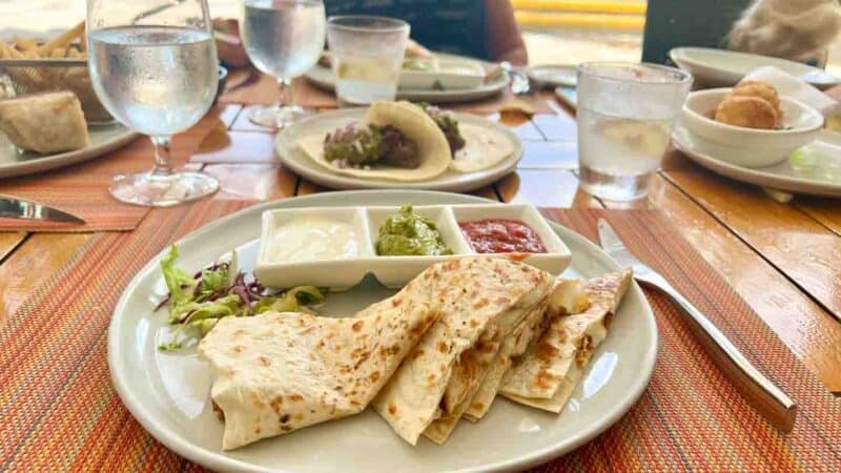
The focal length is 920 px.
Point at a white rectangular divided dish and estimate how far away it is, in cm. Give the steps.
Position in the image: (368, 235)
Edges: (258, 254), (554, 232)
Span in the image = sqrt((554 - 258)**2 + (254 - 232)**2) = 297 px
Physical span ~ 18.5 cm
Distance = focal length * physical span / span in the image = 920 * 18.5 / 297 = 57.3 cm
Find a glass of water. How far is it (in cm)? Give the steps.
Position in the image: (626, 124)
Edges: (603, 198), (643, 64)
Span in the image = sqrt((643 - 603)**2 + (198 - 64)**2) = 140 px
Physical span ~ 11.0 cm
Distance = focal length * physical span / span in the image = 920 * 11.0 / 140 = 72.3 cm
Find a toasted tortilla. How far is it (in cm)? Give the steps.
Position in the image: (310, 362)
Edges: (213, 399), (438, 311)
Span in the image = sqrt((438 - 213)**2 + (399 - 311)**2) = 242 px
Physical span ~ 12.3 cm
Distance = focal length * physical span / span in the image = 920 * 12.3 / 242 = 46.8 cm
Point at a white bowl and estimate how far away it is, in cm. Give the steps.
Position in the image: (749, 138)
Edges: (681, 123), (816, 137)
Span in the image = sqrt((816 - 681)**2 + (137 - 123)**2) = 136 px
Physical span ~ 11.2 cm
Distance = focal length * physical span / span in the image = 920 * 11.2 / 136 = 75.8 cm
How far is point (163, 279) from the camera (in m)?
0.546
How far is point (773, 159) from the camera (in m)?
0.756
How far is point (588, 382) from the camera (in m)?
0.483
